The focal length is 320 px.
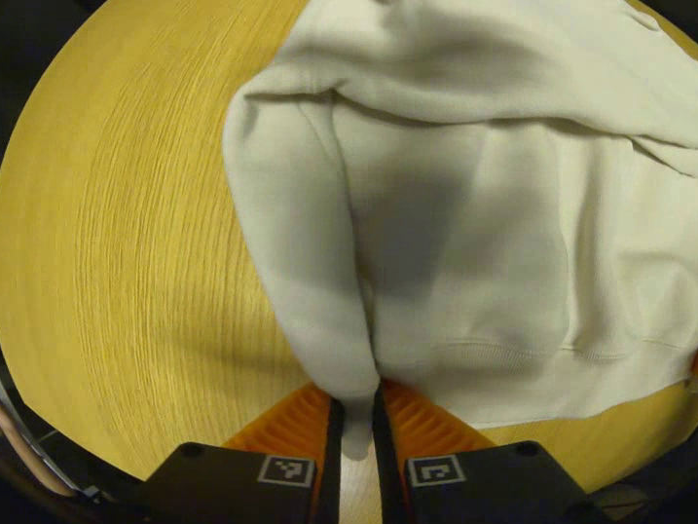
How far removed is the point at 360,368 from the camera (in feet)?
0.370

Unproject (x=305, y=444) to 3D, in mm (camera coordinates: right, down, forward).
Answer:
(-14, 63, 80)

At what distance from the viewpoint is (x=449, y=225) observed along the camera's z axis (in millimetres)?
111

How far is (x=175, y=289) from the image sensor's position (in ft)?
0.430

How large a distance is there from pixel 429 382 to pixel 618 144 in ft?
0.502

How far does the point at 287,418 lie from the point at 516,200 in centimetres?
12.4

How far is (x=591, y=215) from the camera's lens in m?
0.105

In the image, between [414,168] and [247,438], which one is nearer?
[247,438]

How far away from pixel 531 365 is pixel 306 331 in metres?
0.097

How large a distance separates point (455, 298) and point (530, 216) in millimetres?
48

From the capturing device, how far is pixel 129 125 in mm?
115

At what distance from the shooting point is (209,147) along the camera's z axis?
0.118 meters

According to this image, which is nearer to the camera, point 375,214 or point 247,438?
point 247,438

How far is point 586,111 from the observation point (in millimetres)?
88

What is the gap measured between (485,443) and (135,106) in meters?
0.219

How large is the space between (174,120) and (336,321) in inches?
4.97

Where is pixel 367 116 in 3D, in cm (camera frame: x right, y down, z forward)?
(0.6, -6.3, 10.6)

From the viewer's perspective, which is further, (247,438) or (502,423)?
(502,423)

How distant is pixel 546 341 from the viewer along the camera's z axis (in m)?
0.109

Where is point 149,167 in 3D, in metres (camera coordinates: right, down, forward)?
(-0.096, -0.050, 0.120)

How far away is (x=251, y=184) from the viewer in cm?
10.6
